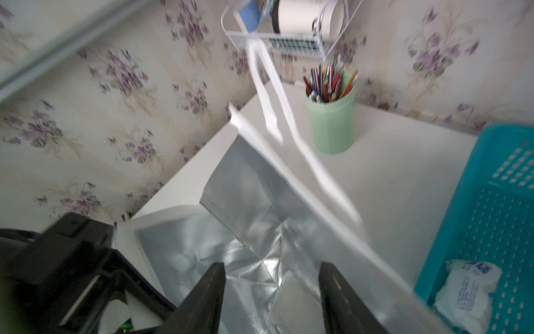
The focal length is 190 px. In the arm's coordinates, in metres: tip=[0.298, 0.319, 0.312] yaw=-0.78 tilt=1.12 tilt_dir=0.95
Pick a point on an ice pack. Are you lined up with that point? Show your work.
Ice pack: pixel (465, 291)
Going straight down, the gripper lands at: (324, 301)
Error right in the picture ≈ 0.185 m
Error up in the picture ≈ 0.005 m
Picture right, in the arm's axes = (cos(yaw), sin(yaw)) = (cos(-0.78), sin(-0.78)) = (0.711, -0.703)
Picture up, in the arm's axes = (-sin(yaw), cos(yaw)) = (0.703, 0.711)
Move = error right * picture right + error up * picture up = 0.185 * (0.711, -0.703) + 0.005 * (0.703, 0.711) = (0.135, -0.127) m
Target = tip + move = (0.298, 0.319) + (0.135, -0.127) = (0.433, 0.192) m
Distance to move = sqrt(0.135^2 + (-0.127)^2) = 0.185 m
Lined up (within 0.02 m)? 0.185 >= 0.02, so no
